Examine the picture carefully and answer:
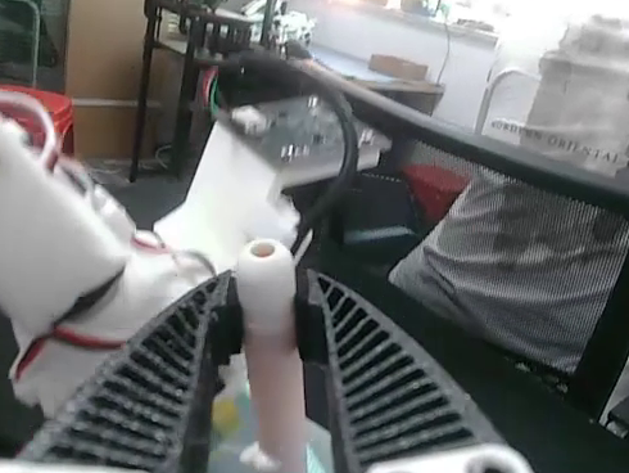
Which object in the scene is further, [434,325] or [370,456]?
[434,325]

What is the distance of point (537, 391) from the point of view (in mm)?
482

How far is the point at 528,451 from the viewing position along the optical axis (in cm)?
41.4

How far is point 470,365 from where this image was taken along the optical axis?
49.3 centimetres

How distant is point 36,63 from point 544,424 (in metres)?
2.35

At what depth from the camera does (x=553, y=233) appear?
25.09 inches

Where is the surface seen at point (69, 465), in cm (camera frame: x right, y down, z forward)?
(-3.3, 3.1, 8.0)

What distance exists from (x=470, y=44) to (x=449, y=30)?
10.2cm

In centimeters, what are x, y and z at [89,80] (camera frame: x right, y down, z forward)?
(-84.9, -58.8, 217.1)

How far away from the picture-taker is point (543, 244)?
2.122 ft

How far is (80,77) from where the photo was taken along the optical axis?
2.15m

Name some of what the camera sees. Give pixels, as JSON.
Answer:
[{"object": "pale pen", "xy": [271, 345]}, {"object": "mesh chair", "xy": [526, 202]}]

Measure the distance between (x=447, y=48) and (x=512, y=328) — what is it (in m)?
1.68

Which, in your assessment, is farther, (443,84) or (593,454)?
(443,84)

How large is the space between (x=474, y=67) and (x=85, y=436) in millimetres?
2193

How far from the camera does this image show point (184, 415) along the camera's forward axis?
0.300 ft

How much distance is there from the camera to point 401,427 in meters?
0.09
